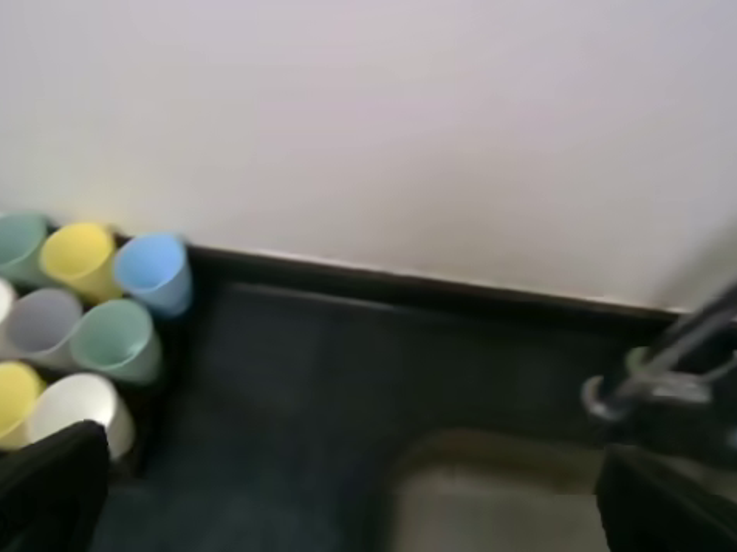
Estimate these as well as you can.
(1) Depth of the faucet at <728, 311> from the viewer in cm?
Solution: 40.8 centimeters, roughly.
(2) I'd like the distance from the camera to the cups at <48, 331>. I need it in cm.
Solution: Roughly 52.6 centimeters from the viewpoint.
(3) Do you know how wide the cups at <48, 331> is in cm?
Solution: 6.7 centimeters or so.
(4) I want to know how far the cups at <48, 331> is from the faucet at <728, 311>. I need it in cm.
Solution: Approximately 63.3 centimeters.
